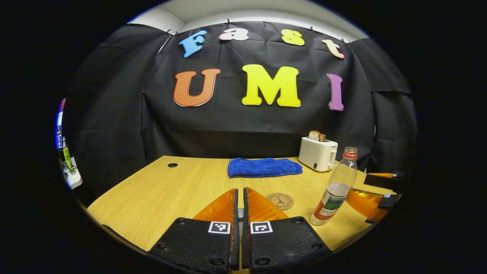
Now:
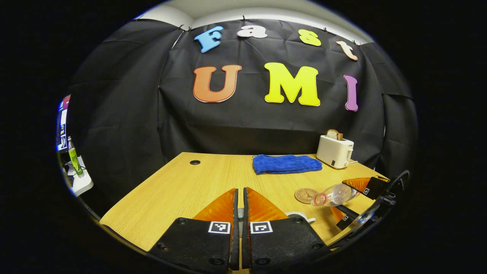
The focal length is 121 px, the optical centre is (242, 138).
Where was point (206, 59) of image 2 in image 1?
[187, 64]
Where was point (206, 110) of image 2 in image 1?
[184, 114]
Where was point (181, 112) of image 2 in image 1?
[162, 116]
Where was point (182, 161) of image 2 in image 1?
[161, 164]
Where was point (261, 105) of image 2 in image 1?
[238, 108]
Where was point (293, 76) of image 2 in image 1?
[272, 77]
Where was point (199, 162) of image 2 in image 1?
[176, 165]
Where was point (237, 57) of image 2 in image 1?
[217, 61]
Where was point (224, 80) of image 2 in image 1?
[203, 84]
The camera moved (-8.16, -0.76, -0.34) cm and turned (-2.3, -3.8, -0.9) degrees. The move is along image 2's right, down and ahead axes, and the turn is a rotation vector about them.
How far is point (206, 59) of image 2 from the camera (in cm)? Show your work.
Same point in image 1: (187, 64)
Lens distortion: too large to triangulate
Depth by eye ~ 63.5 cm
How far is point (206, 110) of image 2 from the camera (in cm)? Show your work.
Same point in image 1: (184, 114)
Lens distortion: too large to triangulate
Depth by eye ~ 66.0 cm
